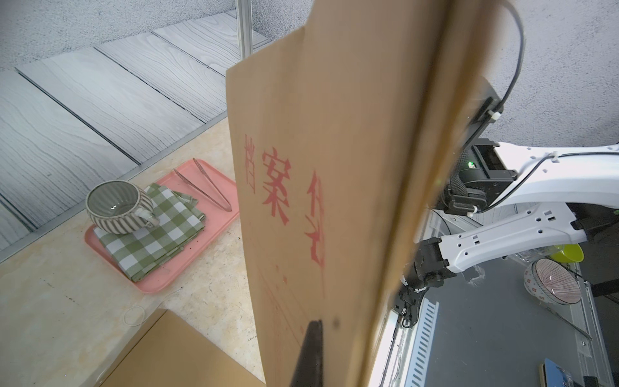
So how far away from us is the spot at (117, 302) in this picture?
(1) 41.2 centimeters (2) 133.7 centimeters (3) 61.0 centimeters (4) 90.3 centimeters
(1) 41.2 centimeters

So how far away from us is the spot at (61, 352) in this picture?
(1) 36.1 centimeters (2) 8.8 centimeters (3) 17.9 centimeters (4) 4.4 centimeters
(1) 36.1 centimeters

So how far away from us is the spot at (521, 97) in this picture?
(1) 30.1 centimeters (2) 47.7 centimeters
(2) 47.7 centimeters

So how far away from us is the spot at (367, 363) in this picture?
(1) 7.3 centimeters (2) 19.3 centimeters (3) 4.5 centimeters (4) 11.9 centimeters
(1) 7.3 centimeters

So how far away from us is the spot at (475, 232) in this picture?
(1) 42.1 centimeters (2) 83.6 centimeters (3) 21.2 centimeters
(1) 42.1 centimeters

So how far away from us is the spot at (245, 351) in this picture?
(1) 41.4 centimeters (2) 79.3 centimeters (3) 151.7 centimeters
(1) 41.4 centimeters

